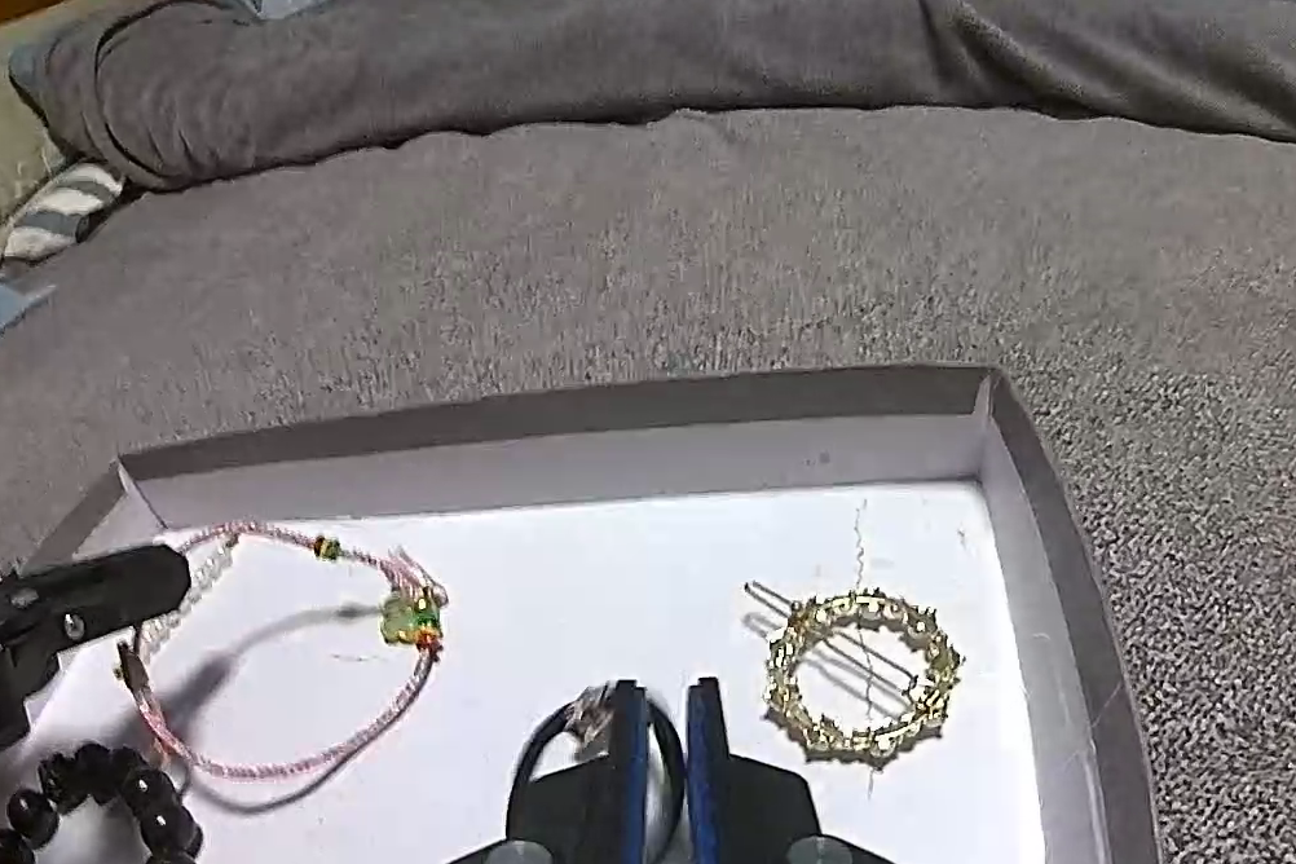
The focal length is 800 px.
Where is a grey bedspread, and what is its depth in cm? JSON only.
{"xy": [864, 13], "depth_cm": 49.7}
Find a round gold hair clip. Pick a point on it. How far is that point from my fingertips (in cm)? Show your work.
Where the fingertips would meet: pixel (666, 734), depth ≈ 12.9 cm
Round gold hair clip: pixel (864, 608), depth ≈ 17.5 cm
Ahead = object depth - fingertip depth = 17.5 - 12.9 = 4.6 cm
Right of the fingertips ≈ 4.5 cm
Down from the fingertips ≈ -1.5 cm
Distance = √(ahead² + right² + down²) = √(4.6² + 4.5² + (-1.5)²) = 6.6 cm
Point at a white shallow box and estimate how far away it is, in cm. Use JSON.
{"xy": [591, 533], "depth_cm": 21.4}
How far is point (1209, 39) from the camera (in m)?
0.407
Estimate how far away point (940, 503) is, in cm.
19.6
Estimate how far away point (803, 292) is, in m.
0.303
